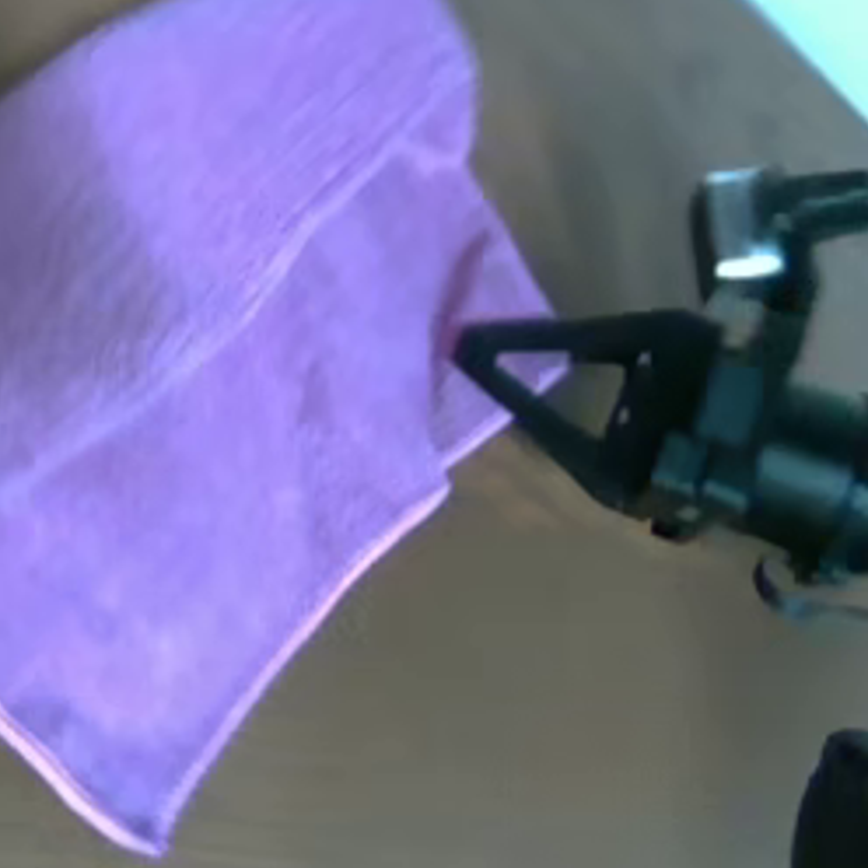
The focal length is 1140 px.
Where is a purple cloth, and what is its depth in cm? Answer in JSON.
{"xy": [106, 400], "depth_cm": 30.6}
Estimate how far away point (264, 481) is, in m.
0.35
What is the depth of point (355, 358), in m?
0.37
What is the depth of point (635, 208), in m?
0.54
